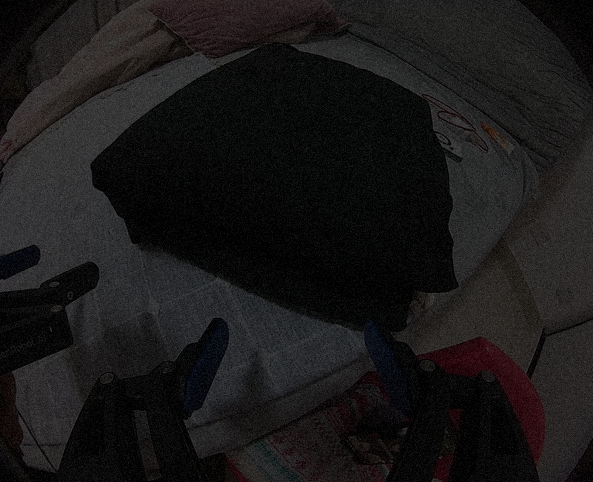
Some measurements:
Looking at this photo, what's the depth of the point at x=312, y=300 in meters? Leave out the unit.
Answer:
0.160
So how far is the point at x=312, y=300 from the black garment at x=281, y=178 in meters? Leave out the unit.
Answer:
0.086
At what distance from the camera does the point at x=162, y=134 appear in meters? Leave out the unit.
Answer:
0.114
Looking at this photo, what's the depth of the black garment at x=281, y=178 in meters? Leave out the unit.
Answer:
0.120
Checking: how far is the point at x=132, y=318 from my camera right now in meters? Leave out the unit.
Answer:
0.152
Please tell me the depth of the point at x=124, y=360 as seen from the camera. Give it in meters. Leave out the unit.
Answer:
0.137
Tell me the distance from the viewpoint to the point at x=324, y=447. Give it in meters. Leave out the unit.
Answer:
0.228
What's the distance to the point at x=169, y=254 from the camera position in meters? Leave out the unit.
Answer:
0.180
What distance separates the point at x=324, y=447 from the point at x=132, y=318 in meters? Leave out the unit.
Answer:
0.279
